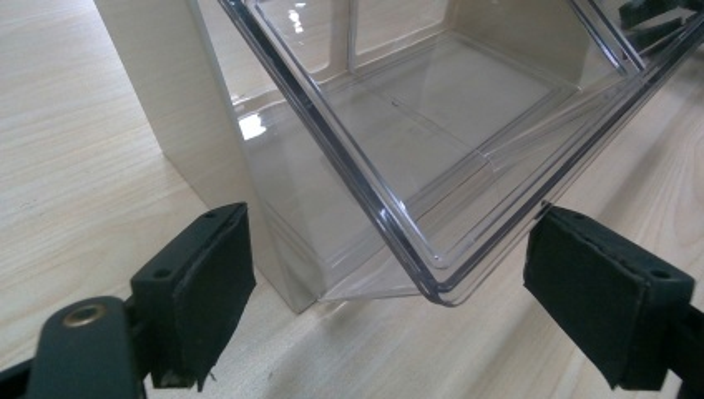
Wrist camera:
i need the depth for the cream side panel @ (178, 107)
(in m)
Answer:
The depth is 0.126 metres.
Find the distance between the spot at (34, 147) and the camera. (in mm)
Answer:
Looks like 196 millimetres.
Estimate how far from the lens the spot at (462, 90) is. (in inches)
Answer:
Looks like 10.2 inches.
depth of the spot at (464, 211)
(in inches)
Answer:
7.4 inches.
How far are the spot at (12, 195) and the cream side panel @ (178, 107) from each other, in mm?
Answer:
My estimate is 119 millimetres.
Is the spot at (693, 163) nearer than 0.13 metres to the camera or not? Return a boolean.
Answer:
False
